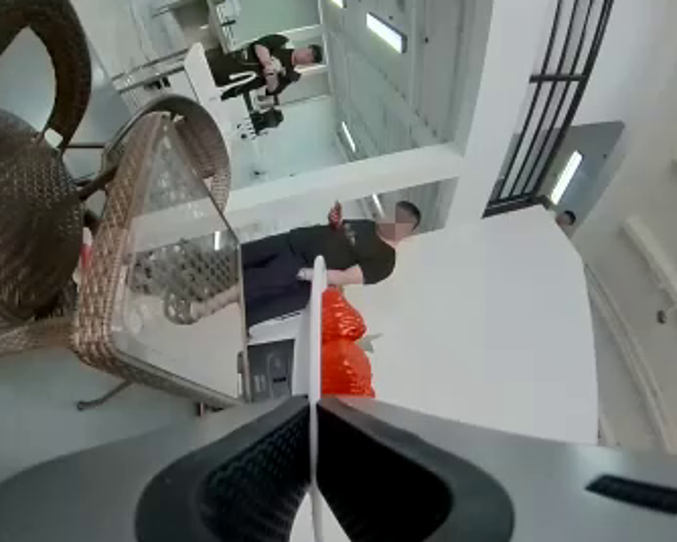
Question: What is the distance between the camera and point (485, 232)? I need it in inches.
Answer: 119.6 inches

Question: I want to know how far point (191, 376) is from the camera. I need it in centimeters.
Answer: 54.7 centimeters

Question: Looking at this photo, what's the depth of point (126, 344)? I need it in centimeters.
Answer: 37.0 centimeters

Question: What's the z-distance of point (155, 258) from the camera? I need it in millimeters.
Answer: 505 millimeters

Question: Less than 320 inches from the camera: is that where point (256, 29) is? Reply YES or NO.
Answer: YES

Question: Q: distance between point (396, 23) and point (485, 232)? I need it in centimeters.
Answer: 254.3 centimeters

